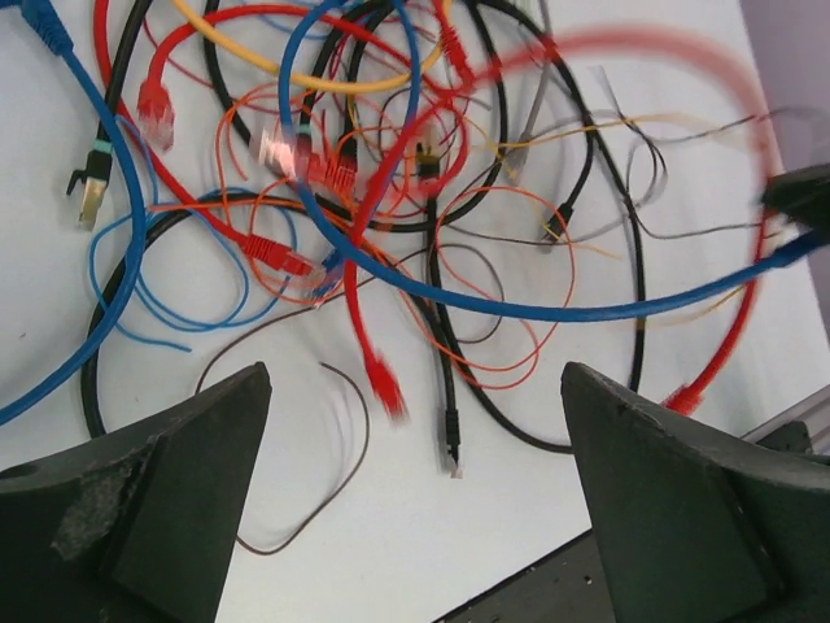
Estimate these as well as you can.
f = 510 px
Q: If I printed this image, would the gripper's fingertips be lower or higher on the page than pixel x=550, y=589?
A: higher
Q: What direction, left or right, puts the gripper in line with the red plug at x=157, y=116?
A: left
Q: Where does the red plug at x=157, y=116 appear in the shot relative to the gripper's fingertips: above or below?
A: above
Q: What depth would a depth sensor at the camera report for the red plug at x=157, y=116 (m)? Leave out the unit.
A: 0.265
